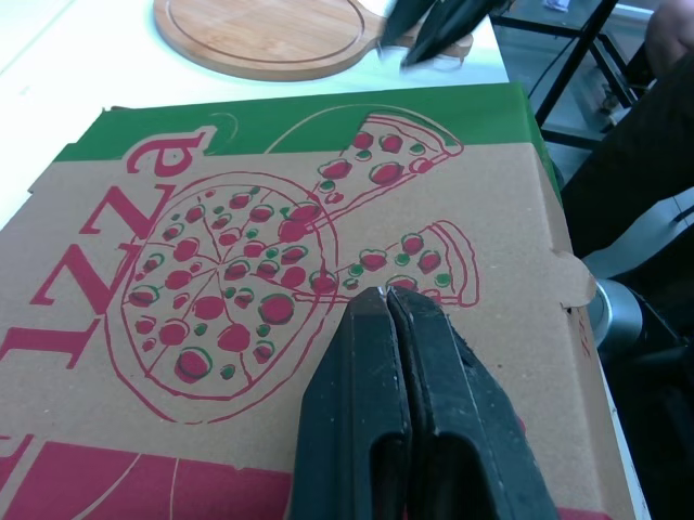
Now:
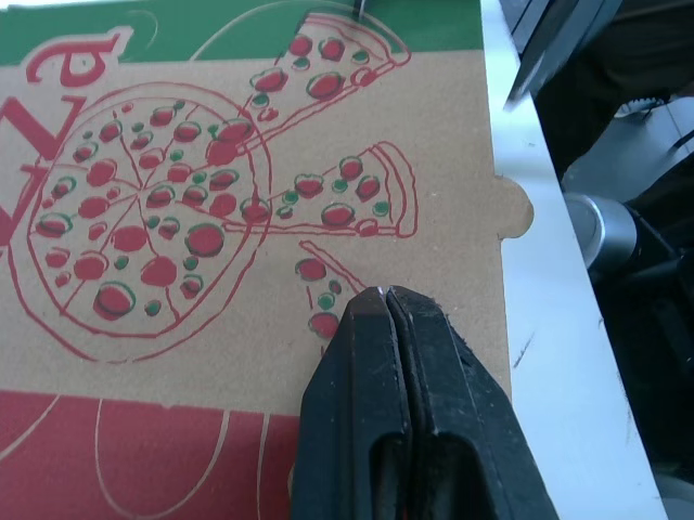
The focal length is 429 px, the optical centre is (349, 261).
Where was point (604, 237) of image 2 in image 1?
[612, 319]
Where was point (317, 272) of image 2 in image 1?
hidden
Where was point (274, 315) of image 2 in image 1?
hidden
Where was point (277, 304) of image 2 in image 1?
hidden
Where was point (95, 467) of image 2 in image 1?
out of view
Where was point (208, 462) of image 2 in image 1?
out of view
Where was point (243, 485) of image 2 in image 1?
out of view
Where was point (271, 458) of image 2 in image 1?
out of view
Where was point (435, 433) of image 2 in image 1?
on the gripper
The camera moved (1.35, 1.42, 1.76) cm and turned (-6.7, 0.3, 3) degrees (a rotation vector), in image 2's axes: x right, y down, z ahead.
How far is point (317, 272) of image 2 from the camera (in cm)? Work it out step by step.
Match in image 1: hidden, so can't triangulate
Depth ≈ 11.1 cm
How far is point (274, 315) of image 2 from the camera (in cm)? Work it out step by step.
Match in image 1: hidden, so can't triangulate
Depth ≈ 10.5 cm
